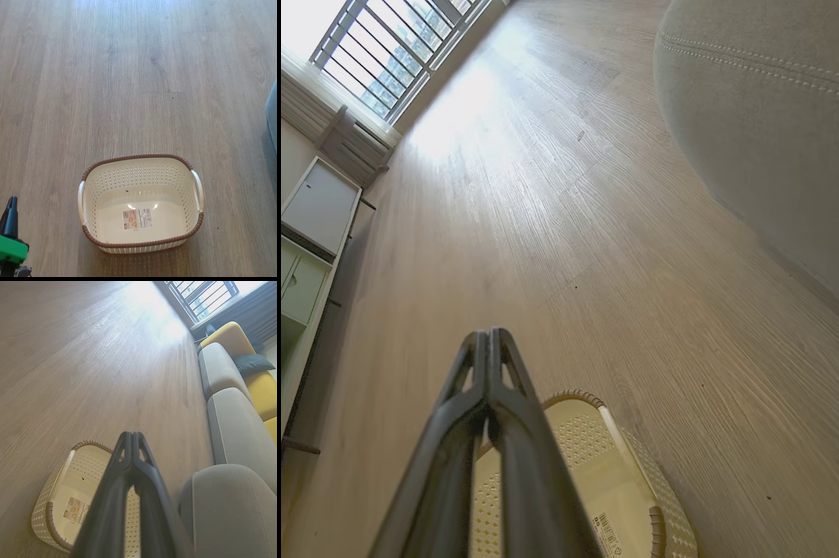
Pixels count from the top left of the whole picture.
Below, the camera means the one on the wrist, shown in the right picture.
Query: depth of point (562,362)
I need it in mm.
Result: 741
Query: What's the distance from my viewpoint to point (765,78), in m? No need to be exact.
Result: 0.27
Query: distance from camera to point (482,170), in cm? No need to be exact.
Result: 156
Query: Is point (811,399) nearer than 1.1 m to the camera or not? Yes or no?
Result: yes
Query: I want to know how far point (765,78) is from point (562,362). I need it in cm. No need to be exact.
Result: 56
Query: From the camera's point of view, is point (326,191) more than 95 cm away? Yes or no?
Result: yes
